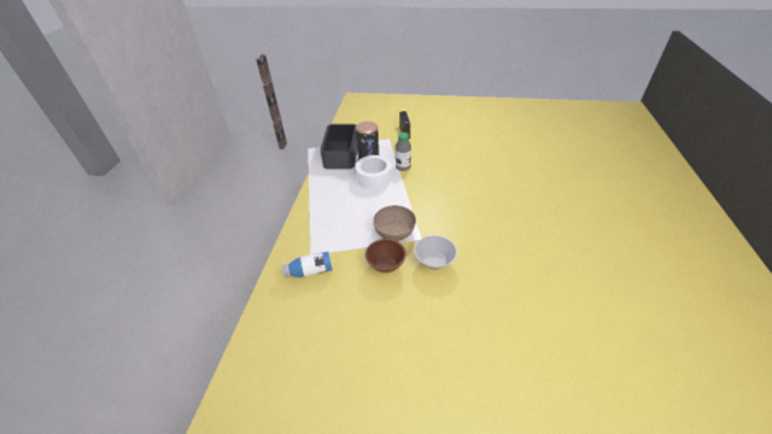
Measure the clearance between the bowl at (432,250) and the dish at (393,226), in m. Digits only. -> 0.036
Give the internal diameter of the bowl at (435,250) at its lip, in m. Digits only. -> 0.090
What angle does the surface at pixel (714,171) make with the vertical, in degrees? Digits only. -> 0
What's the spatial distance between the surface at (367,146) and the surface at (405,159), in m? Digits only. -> 0.119
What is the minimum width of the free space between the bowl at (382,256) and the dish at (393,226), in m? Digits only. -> 0.013
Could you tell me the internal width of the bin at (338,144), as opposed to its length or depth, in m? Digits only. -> 0.082
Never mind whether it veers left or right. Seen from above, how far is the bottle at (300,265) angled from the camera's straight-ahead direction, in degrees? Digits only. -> 76
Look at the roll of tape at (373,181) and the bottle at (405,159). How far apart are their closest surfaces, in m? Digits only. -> 0.030
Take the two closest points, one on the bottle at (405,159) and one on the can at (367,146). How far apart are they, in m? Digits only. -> 0.053
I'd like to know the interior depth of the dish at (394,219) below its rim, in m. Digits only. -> 0.036
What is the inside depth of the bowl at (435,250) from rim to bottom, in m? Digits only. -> 0.033
